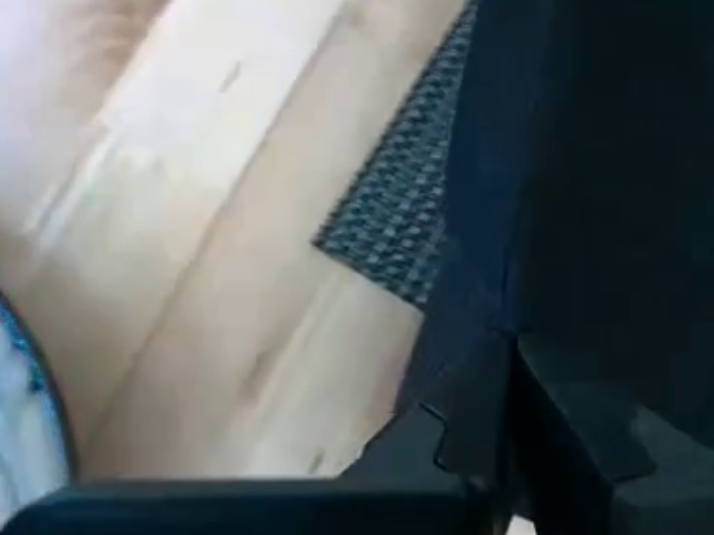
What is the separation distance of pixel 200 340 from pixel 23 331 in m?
0.048

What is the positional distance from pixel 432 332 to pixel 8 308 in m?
0.120

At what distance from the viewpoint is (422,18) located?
0.212m

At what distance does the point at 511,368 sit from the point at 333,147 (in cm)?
13.7

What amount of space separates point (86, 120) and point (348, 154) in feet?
0.265

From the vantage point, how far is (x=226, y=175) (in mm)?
206

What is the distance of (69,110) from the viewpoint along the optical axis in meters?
0.202

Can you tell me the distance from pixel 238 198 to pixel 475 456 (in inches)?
6.21

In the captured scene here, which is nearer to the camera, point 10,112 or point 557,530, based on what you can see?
point 557,530

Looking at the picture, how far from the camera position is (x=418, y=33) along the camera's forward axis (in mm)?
211

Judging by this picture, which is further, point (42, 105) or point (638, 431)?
point (42, 105)

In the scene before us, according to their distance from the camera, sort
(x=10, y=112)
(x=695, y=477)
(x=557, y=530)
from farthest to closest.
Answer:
(x=10, y=112) → (x=557, y=530) → (x=695, y=477)

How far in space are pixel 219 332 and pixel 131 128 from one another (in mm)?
70

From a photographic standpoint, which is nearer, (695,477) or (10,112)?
(695,477)

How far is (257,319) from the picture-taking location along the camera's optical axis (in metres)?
0.206

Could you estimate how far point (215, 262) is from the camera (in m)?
0.205

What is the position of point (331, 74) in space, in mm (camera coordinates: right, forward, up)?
(-8, 209, 65)

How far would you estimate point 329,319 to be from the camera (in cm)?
20.7

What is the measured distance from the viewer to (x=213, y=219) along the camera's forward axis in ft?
0.673

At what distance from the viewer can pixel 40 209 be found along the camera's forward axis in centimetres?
20.1

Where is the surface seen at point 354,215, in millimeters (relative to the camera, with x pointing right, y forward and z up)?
(0, 209, 18)

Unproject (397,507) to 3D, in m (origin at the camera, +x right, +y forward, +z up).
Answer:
(0.002, 0.035, -0.014)

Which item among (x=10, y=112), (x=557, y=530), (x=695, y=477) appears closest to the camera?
(x=695, y=477)
